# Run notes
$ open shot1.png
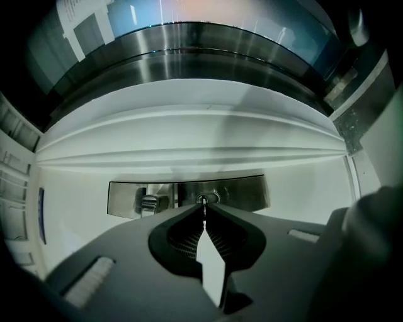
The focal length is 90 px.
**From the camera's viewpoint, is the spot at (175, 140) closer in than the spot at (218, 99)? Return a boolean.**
True

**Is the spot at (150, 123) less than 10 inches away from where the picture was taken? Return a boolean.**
True

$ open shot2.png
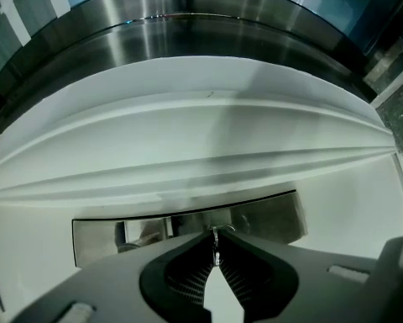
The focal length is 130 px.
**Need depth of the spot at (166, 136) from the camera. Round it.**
5 inches.

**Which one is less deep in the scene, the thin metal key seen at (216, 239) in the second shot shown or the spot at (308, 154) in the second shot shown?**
The thin metal key seen at (216, 239) in the second shot shown.

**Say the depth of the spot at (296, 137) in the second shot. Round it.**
6 inches.

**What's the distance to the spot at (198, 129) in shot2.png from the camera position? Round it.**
5 inches.

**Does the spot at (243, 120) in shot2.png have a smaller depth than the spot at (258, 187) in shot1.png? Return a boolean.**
True

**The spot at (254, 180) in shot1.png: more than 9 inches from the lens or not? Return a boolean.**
False

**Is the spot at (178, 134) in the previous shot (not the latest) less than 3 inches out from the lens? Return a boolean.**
False

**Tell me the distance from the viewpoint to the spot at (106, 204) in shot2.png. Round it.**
6 inches.

